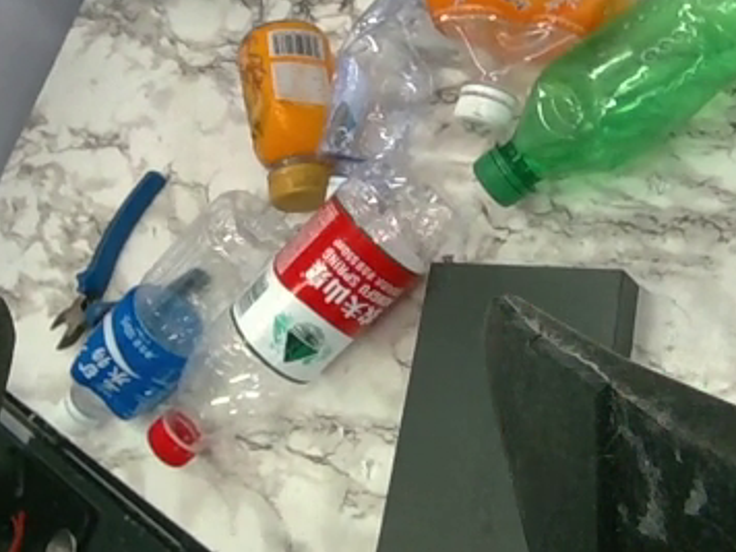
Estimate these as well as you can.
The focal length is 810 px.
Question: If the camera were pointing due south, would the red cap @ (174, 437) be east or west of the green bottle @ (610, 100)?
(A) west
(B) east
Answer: B

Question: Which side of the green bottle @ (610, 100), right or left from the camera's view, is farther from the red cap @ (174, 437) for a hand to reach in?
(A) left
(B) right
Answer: B

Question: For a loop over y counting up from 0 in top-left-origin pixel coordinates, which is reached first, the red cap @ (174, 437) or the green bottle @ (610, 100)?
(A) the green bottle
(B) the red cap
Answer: A

